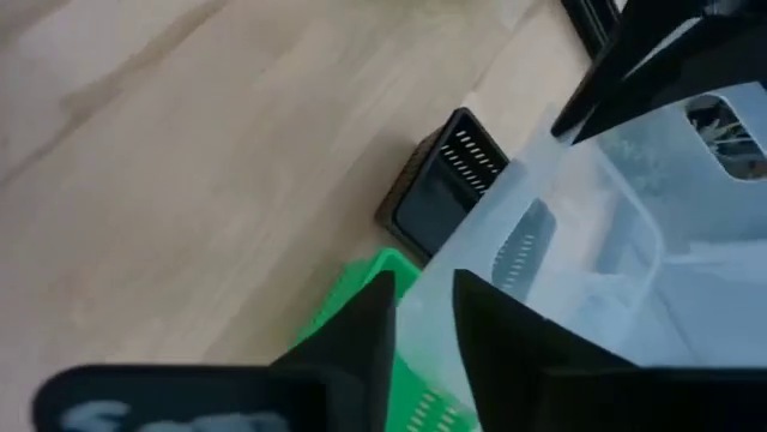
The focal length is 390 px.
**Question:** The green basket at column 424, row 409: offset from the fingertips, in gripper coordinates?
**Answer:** Right by 2.2 cm, down by 20.6 cm, forward by 14.9 cm.

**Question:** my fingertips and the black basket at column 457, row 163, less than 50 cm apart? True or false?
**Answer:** True.

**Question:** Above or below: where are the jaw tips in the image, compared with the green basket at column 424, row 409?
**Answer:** Above.

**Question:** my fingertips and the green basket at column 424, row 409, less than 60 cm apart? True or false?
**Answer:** True.

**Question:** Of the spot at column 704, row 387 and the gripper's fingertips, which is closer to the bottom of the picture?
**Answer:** The spot at column 704, row 387.

